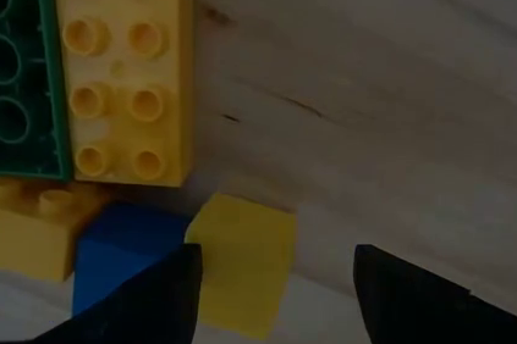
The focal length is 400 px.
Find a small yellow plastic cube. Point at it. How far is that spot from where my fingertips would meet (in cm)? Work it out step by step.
Where the fingertips would meet: at (282, 258), depth ≈ 10.9 cm
Small yellow plastic cube: at (23, 217), depth ≈ 10.6 cm
Ahead = object depth - fingertip depth = 10.6 - 10.9 = -0.3 cm
Right of the fingertips ≈ -7.0 cm
Down from the fingertips ≈ -1.1 cm
Straight-line distance = √(ahead² + right² + down²) = √((-0.3)² + (-7.0)² + (-1.1)²) = 7.1 cm
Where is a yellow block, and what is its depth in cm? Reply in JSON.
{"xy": [124, 6], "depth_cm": 9.3}
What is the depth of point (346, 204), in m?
0.130
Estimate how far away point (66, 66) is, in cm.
9.9
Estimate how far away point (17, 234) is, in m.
0.108
